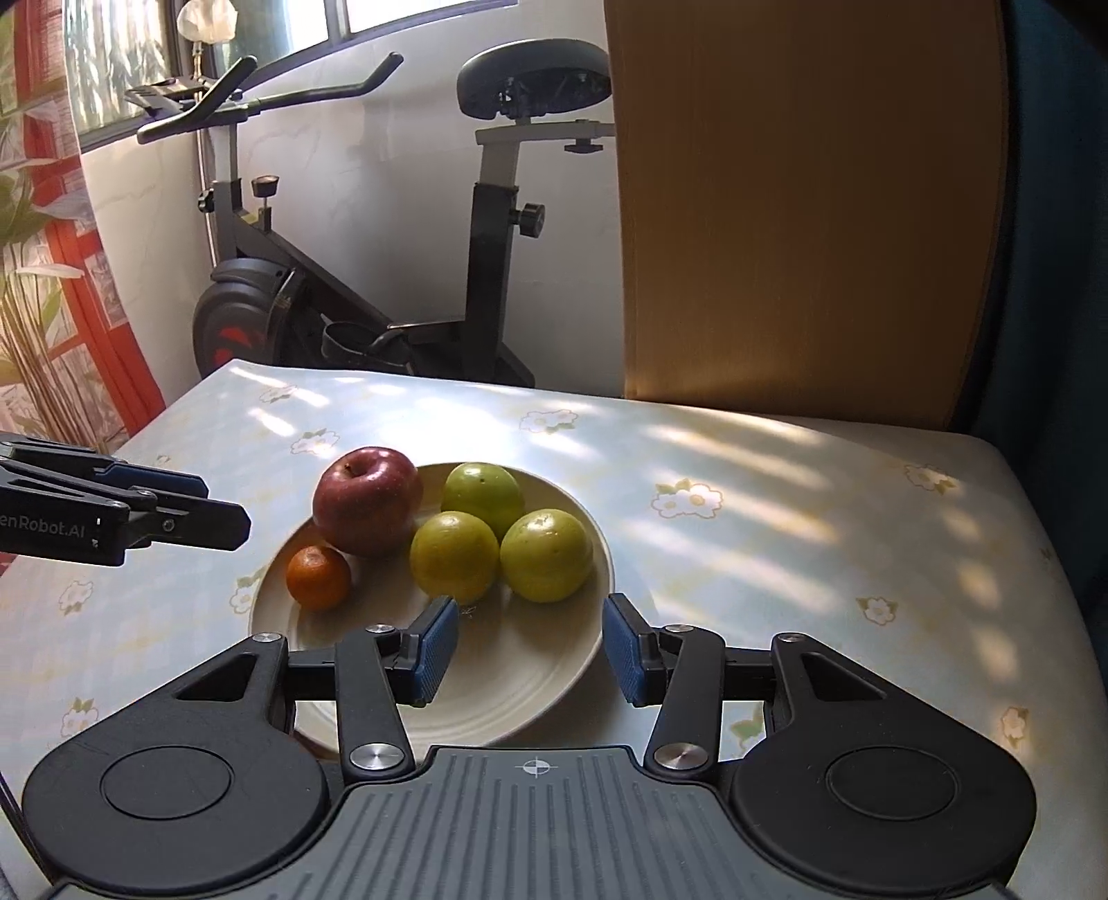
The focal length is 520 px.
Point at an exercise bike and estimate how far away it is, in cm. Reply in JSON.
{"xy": [271, 307], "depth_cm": 90.1}
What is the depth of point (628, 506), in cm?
32.5
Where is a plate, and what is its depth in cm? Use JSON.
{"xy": [521, 651], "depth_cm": 24.6}
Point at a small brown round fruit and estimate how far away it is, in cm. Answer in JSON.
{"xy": [317, 576], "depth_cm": 26.3}
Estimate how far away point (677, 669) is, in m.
0.082
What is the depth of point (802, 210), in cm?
30.2
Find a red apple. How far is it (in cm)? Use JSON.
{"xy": [367, 498], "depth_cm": 27.0}
